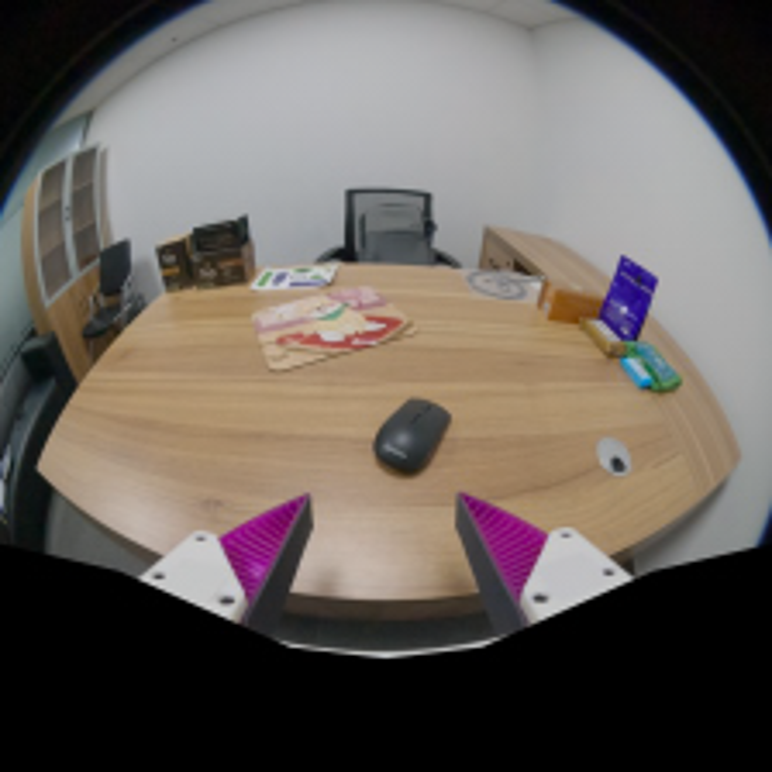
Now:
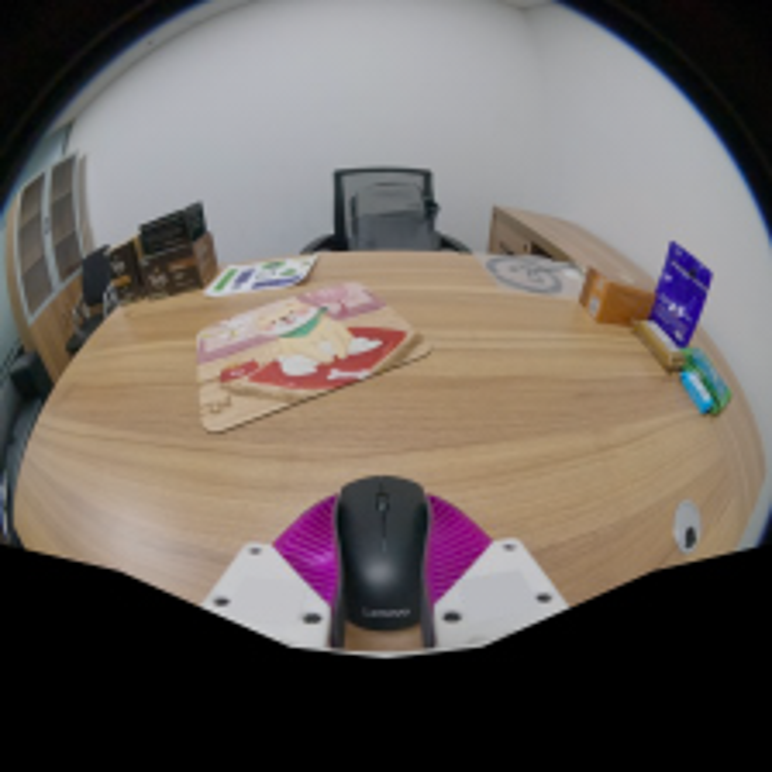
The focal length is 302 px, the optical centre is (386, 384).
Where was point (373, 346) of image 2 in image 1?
[381, 327]
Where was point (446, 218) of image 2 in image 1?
[442, 235]
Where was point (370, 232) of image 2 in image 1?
[376, 247]
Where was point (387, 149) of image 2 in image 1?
[393, 171]
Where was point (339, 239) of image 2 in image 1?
[349, 251]
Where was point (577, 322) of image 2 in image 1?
[532, 319]
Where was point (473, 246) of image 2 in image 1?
[464, 261]
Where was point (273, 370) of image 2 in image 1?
[315, 338]
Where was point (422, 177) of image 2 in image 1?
[423, 199]
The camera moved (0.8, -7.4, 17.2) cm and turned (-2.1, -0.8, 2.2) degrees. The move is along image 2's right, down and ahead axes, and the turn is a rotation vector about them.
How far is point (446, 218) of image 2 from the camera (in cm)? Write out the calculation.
In image 1: (442, 235)
Lens distortion: too large to triangulate
Estimated depth ~ 149.7 cm
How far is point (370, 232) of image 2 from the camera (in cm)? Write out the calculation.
In image 1: (376, 247)
Lens distortion: too large to triangulate
Estimated depth ~ 102.2 cm
